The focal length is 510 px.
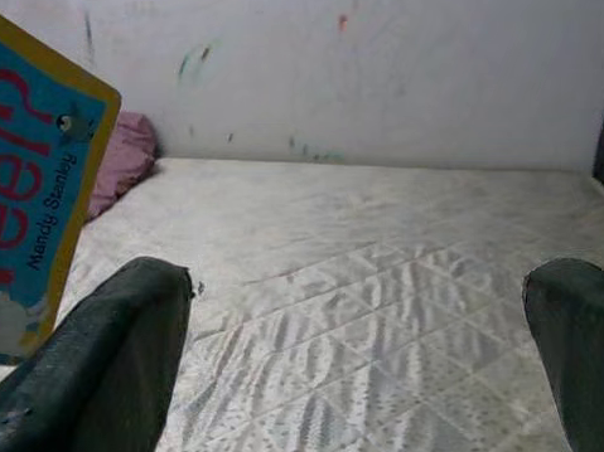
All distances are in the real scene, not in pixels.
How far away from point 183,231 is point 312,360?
1.653ft

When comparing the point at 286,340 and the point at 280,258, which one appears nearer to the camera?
the point at 286,340

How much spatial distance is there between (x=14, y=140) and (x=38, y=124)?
0.050 ft

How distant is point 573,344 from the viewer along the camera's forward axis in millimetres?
84

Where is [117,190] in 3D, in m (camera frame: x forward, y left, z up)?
(1.285, 0.452, 0.085)

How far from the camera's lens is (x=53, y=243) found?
0.904ft

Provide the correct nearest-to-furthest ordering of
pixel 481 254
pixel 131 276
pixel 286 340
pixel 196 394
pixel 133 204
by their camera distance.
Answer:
pixel 131 276
pixel 196 394
pixel 286 340
pixel 481 254
pixel 133 204

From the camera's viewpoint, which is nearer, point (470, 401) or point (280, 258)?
point (470, 401)

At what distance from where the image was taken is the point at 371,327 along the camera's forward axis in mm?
784

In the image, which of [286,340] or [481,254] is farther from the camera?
[481,254]

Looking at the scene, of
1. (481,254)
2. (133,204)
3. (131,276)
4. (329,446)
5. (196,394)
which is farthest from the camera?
(133,204)

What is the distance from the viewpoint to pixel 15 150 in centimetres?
25.8

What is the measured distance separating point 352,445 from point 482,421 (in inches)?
6.52

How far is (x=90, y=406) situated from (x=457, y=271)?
920 mm

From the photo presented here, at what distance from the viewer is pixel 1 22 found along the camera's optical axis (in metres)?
0.26

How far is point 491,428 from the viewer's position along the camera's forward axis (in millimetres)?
603

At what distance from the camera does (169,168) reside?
1463 millimetres

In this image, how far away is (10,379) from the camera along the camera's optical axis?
0.06m

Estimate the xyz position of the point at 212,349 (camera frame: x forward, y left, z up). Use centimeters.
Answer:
(75.0, 13.1, -18.2)

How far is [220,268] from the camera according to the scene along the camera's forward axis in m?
0.96

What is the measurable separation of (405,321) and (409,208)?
17.19 inches

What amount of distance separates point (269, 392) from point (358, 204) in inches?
24.76

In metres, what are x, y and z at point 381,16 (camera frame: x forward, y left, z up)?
(1.313, -0.202, 0.527)
